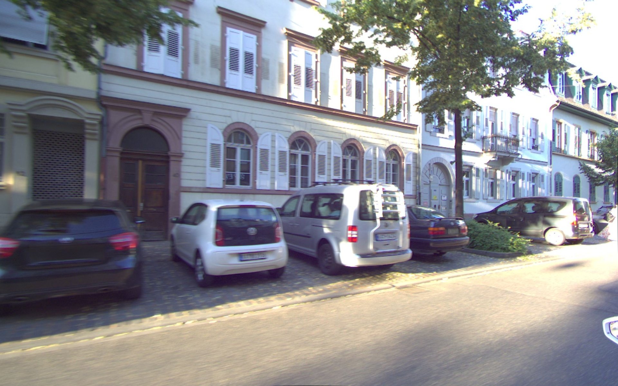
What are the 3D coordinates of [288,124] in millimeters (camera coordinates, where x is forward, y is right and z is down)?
(12967, -935, -2774)

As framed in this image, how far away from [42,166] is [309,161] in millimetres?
9647

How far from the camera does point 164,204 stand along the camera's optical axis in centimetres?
1082

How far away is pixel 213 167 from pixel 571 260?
36.6 ft

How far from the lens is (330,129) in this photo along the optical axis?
552 inches

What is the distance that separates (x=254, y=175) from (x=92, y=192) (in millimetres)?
5155

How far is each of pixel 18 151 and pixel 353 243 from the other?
9400 millimetres

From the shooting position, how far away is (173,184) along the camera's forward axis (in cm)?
1071

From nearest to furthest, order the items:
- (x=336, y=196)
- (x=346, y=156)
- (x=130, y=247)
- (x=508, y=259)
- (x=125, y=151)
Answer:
(x=130, y=247) → (x=336, y=196) → (x=508, y=259) → (x=125, y=151) → (x=346, y=156)

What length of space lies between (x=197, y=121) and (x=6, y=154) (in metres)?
5.15

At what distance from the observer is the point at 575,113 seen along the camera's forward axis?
26746 mm

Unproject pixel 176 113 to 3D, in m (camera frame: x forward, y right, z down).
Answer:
(10.71, -4.57, -2.67)

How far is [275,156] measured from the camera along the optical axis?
12.6m

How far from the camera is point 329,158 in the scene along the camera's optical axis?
1394cm

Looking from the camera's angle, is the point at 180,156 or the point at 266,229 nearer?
the point at 266,229

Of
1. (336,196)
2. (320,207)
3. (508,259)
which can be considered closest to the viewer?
(336,196)

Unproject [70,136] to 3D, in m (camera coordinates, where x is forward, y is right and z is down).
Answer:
(9.54, -7.25, -1.71)

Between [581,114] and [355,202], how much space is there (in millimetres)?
31639

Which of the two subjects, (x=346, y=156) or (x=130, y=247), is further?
(x=346, y=156)

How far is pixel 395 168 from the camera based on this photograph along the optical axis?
54.3ft

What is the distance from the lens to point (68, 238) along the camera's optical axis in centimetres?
403

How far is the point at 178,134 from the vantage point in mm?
10735

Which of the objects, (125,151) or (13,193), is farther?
(125,151)
